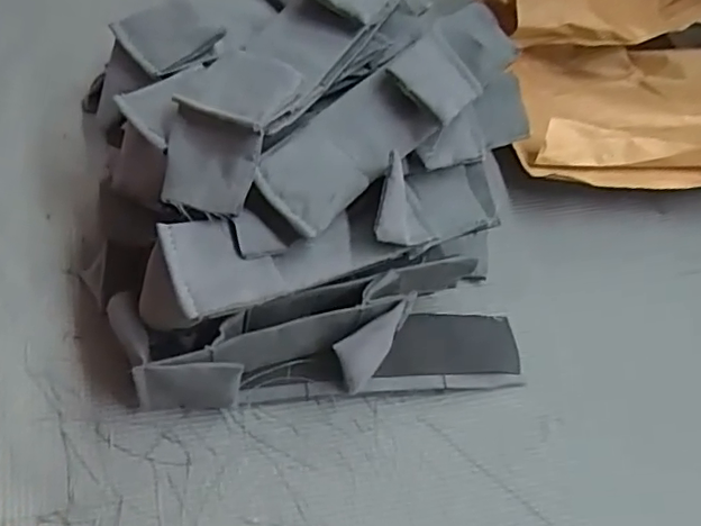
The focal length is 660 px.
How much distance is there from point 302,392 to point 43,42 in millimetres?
357

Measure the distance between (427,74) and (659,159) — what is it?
0.21m

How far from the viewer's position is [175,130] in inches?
11.91

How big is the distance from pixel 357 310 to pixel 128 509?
0.493ft

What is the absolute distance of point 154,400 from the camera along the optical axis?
32.9 cm

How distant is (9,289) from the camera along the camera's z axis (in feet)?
1.25

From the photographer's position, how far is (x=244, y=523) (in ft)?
1.07

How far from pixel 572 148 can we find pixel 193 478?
0.33 metres

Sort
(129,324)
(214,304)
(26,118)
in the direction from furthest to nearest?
(26,118)
(129,324)
(214,304)

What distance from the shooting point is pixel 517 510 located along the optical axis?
1.176 ft

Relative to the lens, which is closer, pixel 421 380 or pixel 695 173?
pixel 421 380

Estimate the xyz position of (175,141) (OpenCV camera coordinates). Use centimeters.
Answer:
(-8.2, -5.7, 30.0)

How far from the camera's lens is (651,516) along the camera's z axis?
521 mm

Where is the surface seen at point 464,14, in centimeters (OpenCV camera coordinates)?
(6.5, -14.4, 38.7)

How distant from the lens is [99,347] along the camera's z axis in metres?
0.36

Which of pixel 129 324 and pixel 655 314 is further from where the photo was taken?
pixel 655 314

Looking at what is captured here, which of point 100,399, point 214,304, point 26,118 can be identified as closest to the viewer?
point 214,304

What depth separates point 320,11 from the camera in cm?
34.9

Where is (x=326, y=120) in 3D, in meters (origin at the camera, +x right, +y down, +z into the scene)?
(-0.013, -0.072, 0.333)

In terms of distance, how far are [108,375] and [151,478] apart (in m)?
0.06

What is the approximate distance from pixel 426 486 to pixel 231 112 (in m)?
0.22

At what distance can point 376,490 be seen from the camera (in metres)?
0.35

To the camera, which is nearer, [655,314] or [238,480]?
[238,480]
